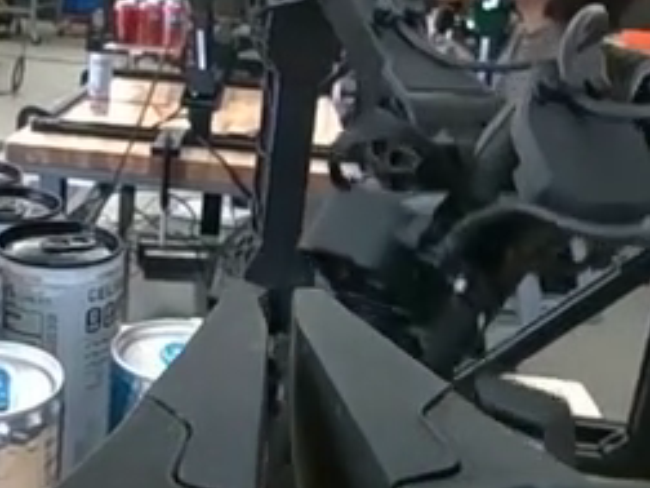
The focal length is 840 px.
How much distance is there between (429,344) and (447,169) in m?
0.087

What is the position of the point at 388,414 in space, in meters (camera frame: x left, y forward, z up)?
(-0.005, 0.074, -0.014)

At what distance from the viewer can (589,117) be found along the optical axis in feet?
1.332

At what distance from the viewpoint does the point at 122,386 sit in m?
0.302

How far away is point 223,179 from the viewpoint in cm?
176.9

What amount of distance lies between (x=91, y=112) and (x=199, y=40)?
15.44 inches

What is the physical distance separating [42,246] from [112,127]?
5.465 feet

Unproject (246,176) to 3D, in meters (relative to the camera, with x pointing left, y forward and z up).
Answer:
(0.168, 1.743, 0.141)

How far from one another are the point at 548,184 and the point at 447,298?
70mm

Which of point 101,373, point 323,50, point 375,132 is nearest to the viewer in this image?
point 101,373

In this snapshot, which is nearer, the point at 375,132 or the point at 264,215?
the point at 375,132

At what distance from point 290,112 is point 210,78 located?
1.219 meters

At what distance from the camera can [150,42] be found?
2260 mm

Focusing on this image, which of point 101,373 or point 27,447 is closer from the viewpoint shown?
point 27,447

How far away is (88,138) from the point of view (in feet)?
6.146

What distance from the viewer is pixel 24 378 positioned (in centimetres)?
28.2

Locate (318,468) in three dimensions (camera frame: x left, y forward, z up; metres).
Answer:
(0.001, 0.085, -0.022)

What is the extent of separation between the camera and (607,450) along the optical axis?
32.87 inches

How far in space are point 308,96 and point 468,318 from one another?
320 millimetres

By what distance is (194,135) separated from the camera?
73.12 inches

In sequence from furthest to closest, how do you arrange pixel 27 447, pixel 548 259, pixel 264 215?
pixel 264 215, pixel 548 259, pixel 27 447

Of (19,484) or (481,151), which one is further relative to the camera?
(481,151)

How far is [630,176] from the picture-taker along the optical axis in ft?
1.295
